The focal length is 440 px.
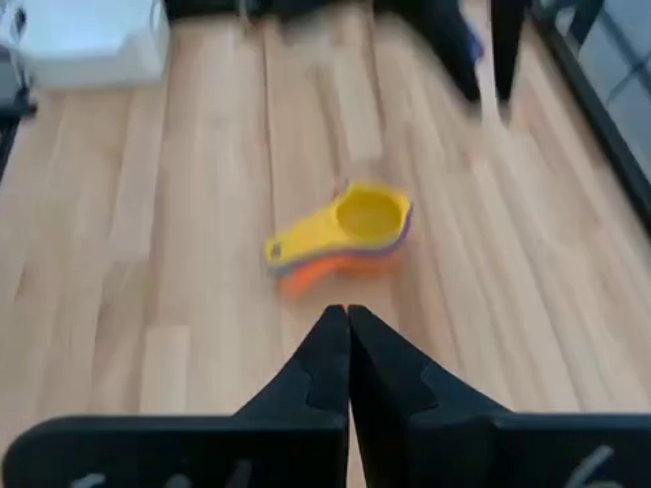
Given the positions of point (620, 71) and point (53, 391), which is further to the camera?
point (620, 71)

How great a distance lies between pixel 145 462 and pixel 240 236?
0.448 meters

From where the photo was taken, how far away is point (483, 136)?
1.788ft

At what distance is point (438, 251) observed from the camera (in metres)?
0.466

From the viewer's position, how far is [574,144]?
537 mm

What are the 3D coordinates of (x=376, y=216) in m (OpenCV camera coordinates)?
(0.048, -0.026, 0.422)

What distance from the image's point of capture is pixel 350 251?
40.0cm

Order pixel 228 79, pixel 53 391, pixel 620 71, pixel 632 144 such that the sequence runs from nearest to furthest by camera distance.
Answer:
pixel 53 391 < pixel 632 144 < pixel 228 79 < pixel 620 71

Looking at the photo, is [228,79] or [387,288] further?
[228,79]

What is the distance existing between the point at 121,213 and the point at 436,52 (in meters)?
0.396

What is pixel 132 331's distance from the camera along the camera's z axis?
422 mm

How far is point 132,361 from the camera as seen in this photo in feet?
1.337

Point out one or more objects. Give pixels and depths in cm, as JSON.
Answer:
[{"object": "basket", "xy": [82, 39], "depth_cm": 56.5}]

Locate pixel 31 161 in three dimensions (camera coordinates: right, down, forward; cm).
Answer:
(-36.6, -10.2, 53.0)

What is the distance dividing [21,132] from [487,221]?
1.935 ft

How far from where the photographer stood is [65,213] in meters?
0.491

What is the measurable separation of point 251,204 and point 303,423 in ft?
1.548

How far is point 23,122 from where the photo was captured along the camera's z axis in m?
0.563
